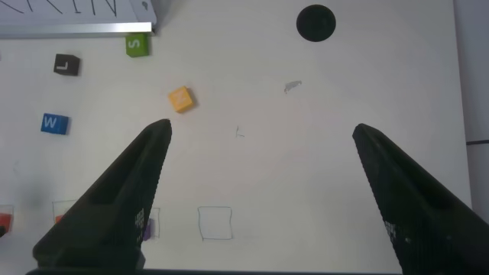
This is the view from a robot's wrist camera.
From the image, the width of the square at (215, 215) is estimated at five centimetres.
